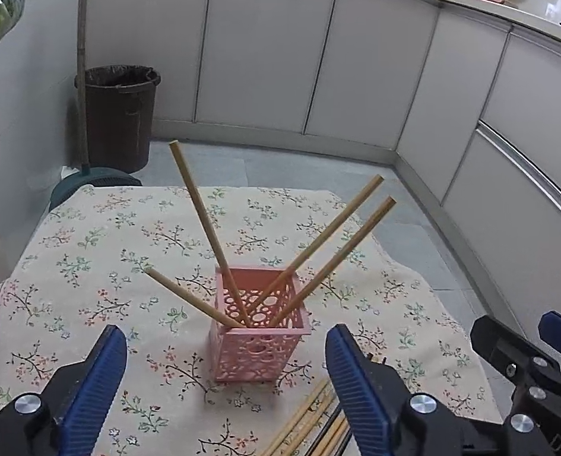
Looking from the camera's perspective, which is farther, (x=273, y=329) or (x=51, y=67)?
(x=51, y=67)

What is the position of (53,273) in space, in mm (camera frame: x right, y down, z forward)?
(-278, 55, 387)

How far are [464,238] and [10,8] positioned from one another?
1172 millimetres

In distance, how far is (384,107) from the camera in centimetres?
132.0

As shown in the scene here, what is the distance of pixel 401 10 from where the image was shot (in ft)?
3.547

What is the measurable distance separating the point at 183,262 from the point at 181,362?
0.462 feet

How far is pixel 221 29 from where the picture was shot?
1.045m

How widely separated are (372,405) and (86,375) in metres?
0.072

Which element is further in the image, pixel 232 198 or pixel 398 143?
pixel 398 143

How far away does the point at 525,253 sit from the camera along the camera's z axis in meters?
0.793

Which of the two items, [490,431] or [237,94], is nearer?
[490,431]

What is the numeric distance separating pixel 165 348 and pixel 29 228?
0.645m

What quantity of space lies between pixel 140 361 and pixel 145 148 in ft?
2.887

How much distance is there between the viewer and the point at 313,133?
1.354 meters

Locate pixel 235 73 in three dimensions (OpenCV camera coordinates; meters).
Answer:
(-0.139, -0.523, 1.153)

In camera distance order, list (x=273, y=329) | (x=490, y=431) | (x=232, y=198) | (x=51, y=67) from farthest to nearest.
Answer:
(x=51, y=67)
(x=232, y=198)
(x=273, y=329)
(x=490, y=431)

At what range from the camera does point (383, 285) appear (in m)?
0.510

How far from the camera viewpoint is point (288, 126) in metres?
1.319

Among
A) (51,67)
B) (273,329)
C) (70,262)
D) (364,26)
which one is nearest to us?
(273,329)

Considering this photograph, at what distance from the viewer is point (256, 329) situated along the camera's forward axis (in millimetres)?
286

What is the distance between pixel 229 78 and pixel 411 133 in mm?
717

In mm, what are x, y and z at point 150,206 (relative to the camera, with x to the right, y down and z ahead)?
(-192, -33, 521)

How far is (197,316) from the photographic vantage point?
0.395m
